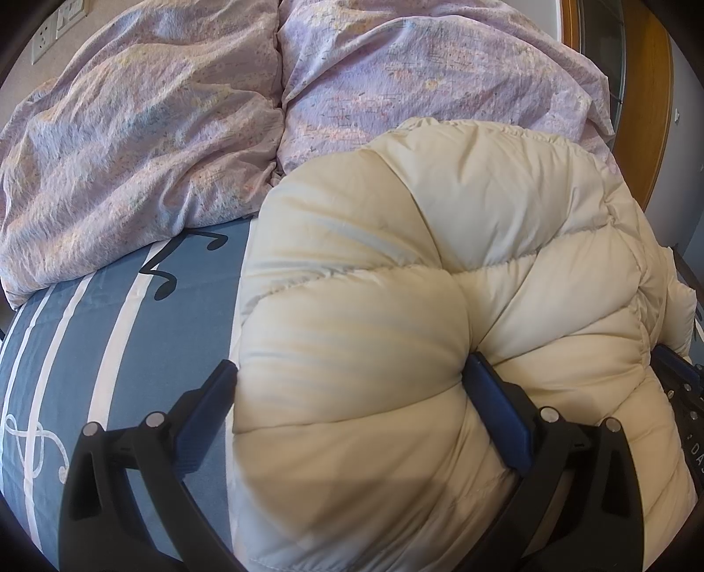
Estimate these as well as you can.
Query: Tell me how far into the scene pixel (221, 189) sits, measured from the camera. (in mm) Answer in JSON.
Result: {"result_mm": 234}
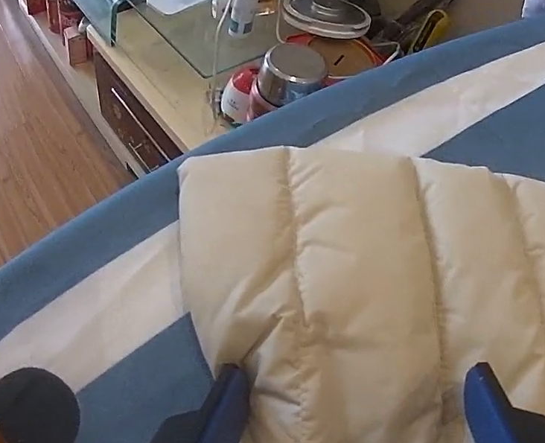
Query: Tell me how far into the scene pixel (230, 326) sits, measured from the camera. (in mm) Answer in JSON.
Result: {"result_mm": 118}
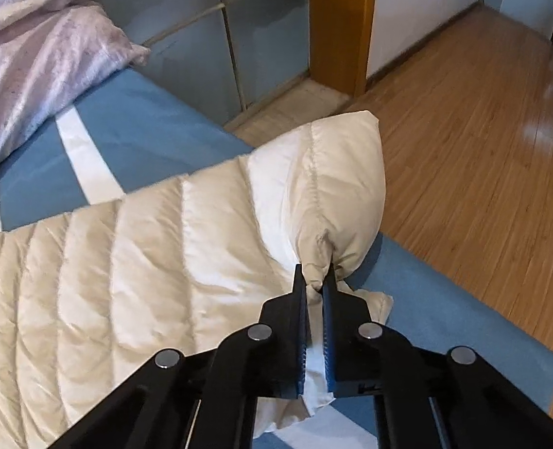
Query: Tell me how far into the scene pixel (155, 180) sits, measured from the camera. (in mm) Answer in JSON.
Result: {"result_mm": 200}
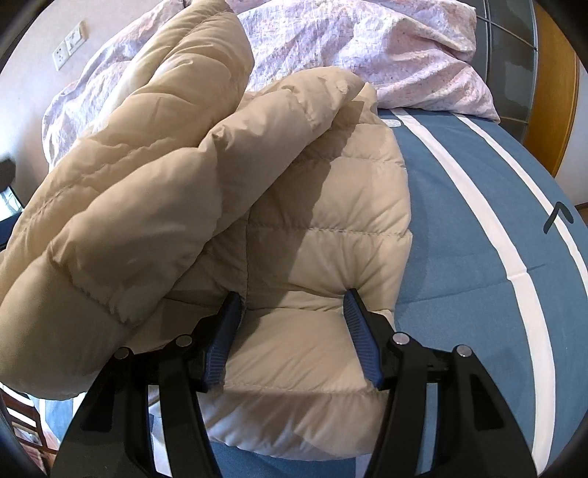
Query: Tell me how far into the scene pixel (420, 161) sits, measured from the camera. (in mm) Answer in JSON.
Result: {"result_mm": 208}
